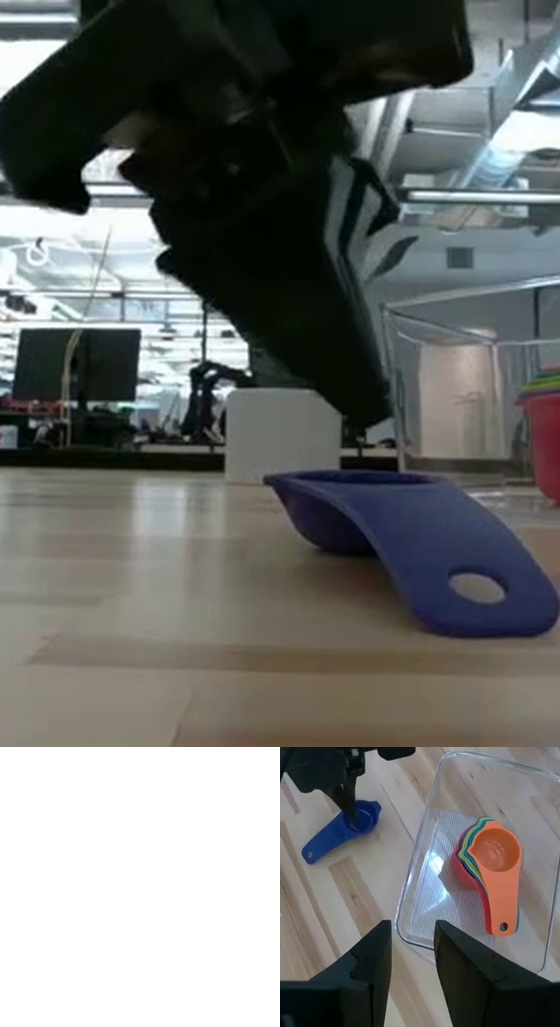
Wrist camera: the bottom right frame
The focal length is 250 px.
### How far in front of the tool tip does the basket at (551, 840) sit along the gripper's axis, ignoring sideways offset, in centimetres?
Measured along the approach axis, the fingertips are short of the basket at (551, 840) by 29.2 cm.

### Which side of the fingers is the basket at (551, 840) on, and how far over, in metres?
To be in line with the basket at (551, 840), the fingertips should slide 0.236 m to the right.

